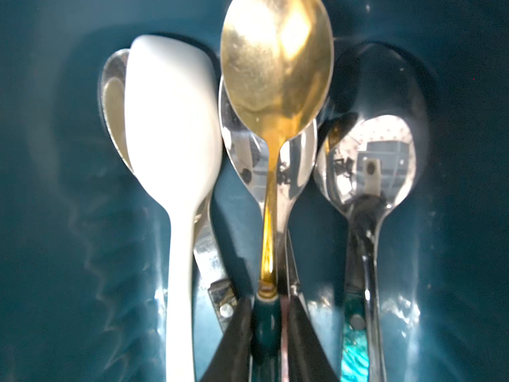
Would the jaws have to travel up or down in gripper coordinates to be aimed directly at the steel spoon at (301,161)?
up
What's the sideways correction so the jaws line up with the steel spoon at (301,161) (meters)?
0.015 right
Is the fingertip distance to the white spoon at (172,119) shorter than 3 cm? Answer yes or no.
No.
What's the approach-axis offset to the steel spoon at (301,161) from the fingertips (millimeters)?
20
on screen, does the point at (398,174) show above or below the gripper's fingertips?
Above.
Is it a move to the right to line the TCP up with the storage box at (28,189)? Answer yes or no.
No.
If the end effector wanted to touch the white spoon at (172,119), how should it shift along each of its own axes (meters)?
0.035 left, then 0.069 up, then 0.025 forward
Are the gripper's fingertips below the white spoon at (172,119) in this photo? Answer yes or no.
Yes.
